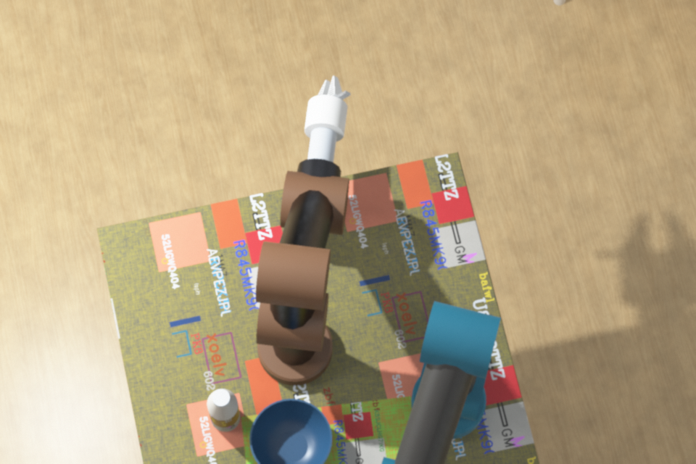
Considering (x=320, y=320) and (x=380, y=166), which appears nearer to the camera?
(x=320, y=320)

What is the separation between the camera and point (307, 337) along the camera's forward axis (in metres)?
3.561

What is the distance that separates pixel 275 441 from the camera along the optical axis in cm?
373.1

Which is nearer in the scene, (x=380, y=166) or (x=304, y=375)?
(x=304, y=375)

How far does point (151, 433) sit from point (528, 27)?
1579 mm

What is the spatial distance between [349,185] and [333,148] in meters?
0.074

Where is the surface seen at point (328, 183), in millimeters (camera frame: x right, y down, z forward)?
(-34, -87, 3721)

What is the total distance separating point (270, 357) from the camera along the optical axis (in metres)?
3.751

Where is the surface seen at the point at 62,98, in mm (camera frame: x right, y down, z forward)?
(-654, -305, 4775)

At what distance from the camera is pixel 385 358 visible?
378.7 cm

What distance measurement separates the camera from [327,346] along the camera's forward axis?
375.8cm

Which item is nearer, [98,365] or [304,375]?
[304,375]

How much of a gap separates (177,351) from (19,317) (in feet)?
2.996

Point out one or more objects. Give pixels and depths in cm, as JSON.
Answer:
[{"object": "bottle", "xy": [223, 409], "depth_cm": 363.4}]

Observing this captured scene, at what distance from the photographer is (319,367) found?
374.5 centimetres

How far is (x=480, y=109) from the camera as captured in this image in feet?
15.642

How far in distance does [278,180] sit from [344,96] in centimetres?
91.6

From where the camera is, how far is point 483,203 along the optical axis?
4.693 meters
